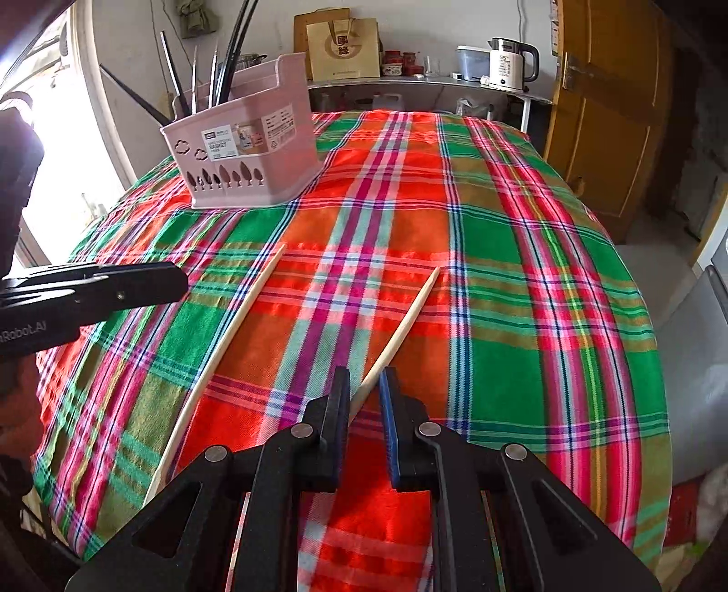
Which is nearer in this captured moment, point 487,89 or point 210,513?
point 210,513

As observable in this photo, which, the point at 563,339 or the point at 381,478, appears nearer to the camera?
the point at 381,478

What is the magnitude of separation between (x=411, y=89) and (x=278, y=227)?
4.614 feet

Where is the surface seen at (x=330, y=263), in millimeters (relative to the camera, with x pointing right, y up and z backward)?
(-20, 28, -181)

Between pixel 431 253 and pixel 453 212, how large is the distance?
54 millimetres

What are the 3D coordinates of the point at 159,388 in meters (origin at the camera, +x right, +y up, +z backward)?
(-0.124, -0.050, -0.133)

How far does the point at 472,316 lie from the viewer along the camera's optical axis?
0.145m

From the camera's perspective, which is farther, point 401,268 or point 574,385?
point 401,268

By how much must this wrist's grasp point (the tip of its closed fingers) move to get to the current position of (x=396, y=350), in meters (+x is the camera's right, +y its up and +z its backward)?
(0.016, 0.014, -0.008)

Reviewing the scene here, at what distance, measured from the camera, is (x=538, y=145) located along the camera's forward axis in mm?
912

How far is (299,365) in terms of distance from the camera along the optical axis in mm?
138

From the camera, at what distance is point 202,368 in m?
0.141

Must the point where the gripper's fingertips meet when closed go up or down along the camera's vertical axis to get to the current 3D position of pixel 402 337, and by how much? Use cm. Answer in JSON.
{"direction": "up", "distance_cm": 2.0}

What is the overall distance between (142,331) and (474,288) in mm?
232

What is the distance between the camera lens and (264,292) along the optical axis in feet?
0.560

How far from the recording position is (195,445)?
11.1cm

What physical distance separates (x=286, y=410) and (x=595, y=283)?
21.1 centimetres

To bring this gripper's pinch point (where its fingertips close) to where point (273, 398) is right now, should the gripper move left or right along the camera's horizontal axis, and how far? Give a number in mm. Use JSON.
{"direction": "left", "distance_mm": 44}

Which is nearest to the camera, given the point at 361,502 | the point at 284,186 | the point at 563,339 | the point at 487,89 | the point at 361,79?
the point at 361,502

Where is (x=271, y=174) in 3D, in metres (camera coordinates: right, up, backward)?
(-0.080, 0.117, -0.221)

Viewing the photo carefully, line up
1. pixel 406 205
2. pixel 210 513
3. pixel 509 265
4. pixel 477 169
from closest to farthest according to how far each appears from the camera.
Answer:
pixel 210 513 → pixel 509 265 → pixel 406 205 → pixel 477 169

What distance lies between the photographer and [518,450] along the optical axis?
0.209 ft

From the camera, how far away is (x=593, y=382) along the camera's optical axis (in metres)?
0.108

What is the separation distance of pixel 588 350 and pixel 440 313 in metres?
0.094

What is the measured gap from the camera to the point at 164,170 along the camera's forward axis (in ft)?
1.372

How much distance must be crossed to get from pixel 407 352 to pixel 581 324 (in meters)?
0.110

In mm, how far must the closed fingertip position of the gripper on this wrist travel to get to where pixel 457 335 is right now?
54
